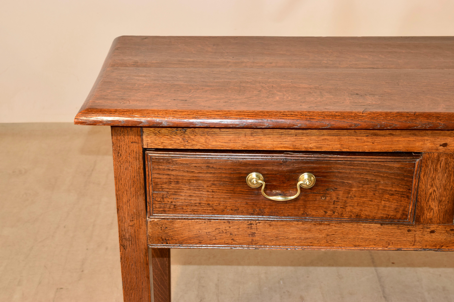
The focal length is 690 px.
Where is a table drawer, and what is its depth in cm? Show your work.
Pixel: (282, 174)
Edge pixels: (148, 183), (416, 188)
Apparent size = √((416 − 148)² + (188 − 183)²) = 268 px
Real size ≈ 44.5 cm
Depth = focal length × real size ÷ apparent size = 690 × 44.5 ÷ 268 = 114.6 cm
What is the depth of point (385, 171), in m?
1.135
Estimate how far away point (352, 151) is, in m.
1.137
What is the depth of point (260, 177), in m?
1.137
